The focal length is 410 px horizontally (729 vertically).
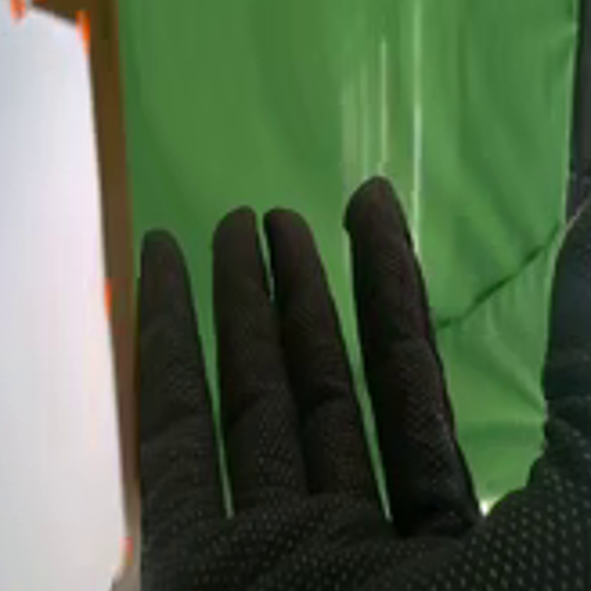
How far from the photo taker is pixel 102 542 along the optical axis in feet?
1.284

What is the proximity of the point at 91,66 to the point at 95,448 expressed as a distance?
0.202 meters

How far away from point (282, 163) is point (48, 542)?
0.348m

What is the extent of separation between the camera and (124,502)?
43.3cm

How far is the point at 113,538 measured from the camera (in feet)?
1.351

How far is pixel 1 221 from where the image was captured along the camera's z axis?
10.90 inches

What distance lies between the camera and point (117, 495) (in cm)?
42.0

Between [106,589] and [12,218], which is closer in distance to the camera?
[12,218]

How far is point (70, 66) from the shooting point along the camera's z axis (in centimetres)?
35.7

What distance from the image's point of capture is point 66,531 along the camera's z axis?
33.9cm

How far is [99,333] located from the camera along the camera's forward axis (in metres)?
0.394

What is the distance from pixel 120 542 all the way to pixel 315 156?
1.140 ft

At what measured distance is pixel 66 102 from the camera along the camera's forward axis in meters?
0.350

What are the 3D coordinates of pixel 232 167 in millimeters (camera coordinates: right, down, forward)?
(-80, -92, 525)

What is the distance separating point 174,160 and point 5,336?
0.831ft

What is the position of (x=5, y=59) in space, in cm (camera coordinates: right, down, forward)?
(-19.6, -9.0, 28.3)

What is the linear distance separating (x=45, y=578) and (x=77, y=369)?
94mm

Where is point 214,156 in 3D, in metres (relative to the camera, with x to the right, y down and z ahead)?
(-0.102, -0.099, 0.518)

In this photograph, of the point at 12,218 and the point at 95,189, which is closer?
the point at 12,218

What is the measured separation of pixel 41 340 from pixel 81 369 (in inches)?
2.12
